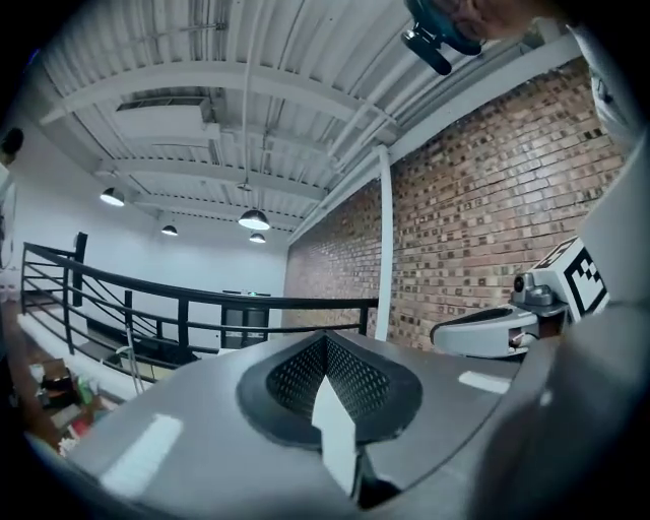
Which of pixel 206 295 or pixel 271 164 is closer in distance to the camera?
pixel 206 295

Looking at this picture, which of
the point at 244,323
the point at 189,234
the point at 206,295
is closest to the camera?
the point at 206,295

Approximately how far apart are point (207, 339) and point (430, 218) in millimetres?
6779

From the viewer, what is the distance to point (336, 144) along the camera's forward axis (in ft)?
4.827

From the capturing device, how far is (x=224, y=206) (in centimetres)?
389.7

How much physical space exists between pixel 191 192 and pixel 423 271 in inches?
201.02

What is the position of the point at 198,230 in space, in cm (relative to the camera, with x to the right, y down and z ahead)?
(-436.8, -94.1, 438.2)

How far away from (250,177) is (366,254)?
2.460 metres

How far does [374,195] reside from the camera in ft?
5.491

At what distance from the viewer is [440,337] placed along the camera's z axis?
0.355ft

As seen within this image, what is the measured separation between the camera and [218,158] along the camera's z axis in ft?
6.905

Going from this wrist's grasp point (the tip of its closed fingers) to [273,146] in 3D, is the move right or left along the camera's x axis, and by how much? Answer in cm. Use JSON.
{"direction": "left", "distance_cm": 77.3}

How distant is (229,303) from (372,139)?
6.943 ft

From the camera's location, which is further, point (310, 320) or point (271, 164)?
point (310, 320)

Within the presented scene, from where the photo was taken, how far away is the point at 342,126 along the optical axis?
157.3 cm

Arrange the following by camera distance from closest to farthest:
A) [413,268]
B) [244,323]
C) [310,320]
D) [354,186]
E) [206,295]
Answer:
[206,295], [413,268], [354,186], [310,320], [244,323]

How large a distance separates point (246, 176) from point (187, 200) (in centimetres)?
303.5

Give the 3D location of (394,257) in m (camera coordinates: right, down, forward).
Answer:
(0.622, 0.002, 1.303)

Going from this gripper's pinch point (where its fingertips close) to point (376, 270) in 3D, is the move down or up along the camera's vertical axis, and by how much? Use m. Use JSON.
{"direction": "down", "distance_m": 0.084}

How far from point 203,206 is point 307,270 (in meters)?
3.539

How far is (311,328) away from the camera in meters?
1.119

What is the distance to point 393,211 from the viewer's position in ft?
4.513

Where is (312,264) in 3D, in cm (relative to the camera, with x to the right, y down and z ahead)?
(-27.6, 15.9, 329.3)

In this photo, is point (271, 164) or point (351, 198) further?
point (271, 164)

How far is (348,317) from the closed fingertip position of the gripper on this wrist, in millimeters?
1854

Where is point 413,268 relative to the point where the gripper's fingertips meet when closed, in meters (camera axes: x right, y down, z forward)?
(0.688, 0.036, 0.993)

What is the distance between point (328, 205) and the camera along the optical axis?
2883mm
